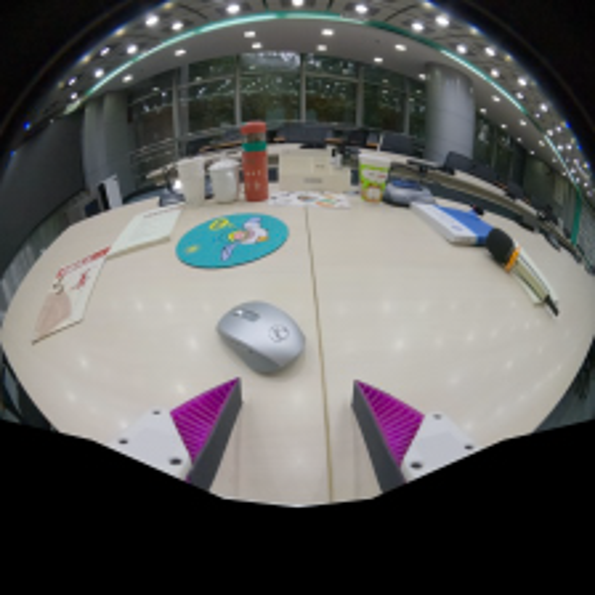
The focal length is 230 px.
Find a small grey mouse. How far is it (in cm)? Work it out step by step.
Location: (261, 333)
Edge pixels: (240, 357), (283, 314)
Span in the image = √((283 − 240)² + (357 − 314)²) = 61 px
Real span ≈ 6.0 cm
Depth = focal length × real span ÷ span in the image = 230 × 6.0 ÷ 61 = 22.6 cm
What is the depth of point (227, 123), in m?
3.755
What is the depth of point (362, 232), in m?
0.448
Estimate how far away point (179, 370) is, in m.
0.212
